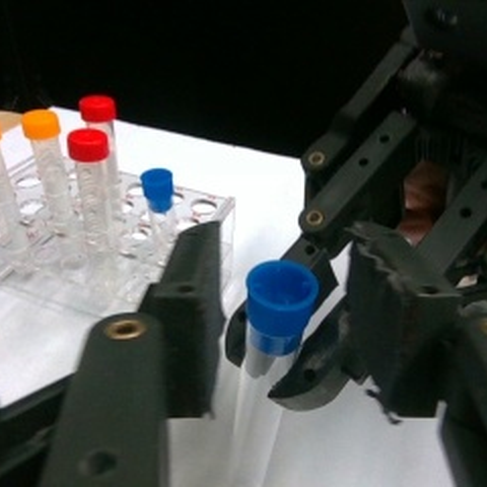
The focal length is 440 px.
Q1. In which direction, right or left, would the red cap at 86,138 travel across the frame if it were brought toward the middle?
A1. right

Q2. If the orange cap at 41,126 were shoved straight toward the blue cap at 283,287, which way would it slide in the camera's view, left or right?
A2. right

Q3. To reach the red cap at 86,138 from the image centre, should the gripper move away from or towards the image's right edge?
A3. away from

Q4. Seen by the camera, which item is not farther right, the blue cap at 283,287 or the orange cap at 41,126?
A4. the orange cap

